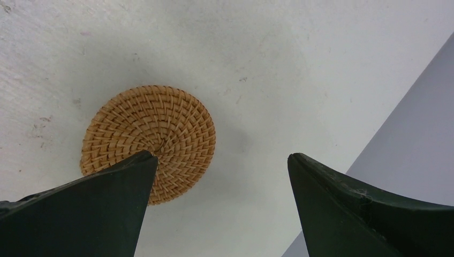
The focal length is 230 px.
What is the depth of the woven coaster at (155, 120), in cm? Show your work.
Physical size ≈ 9.5 cm
Opposite edges: (95, 115), (208, 166)
Size in pixels = sqrt((208 - 95)^2 + (166 - 115)^2) = 124 px
Distance = focal length * physical size / size in pixels = 230 * 9.5 / 124 = 17.6 cm
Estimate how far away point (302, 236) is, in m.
0.323
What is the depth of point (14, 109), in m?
0.132
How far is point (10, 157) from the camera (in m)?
0.139
